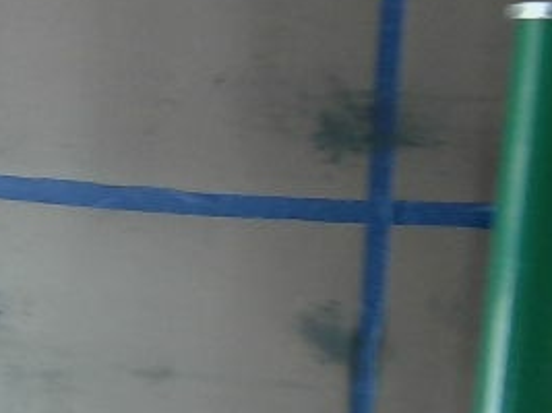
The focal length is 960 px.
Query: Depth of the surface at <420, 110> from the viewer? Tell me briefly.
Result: 41.4 cm.
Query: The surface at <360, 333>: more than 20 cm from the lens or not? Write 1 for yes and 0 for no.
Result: 1
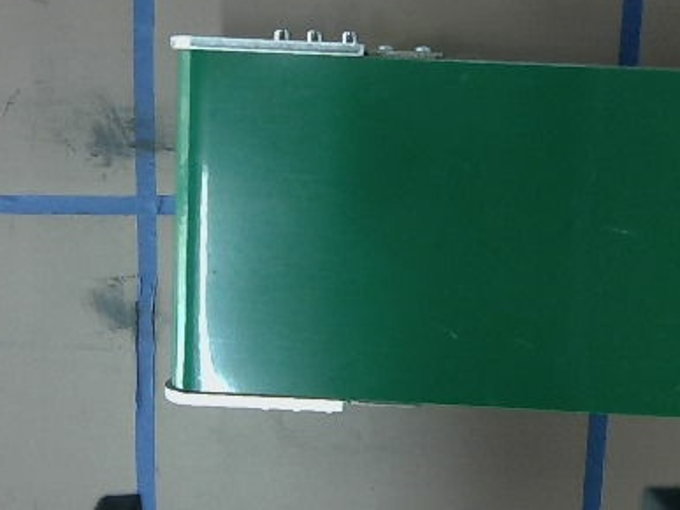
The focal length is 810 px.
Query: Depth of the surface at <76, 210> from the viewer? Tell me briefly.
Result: 42.1 cm.
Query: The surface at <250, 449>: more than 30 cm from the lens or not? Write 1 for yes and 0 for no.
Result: 1
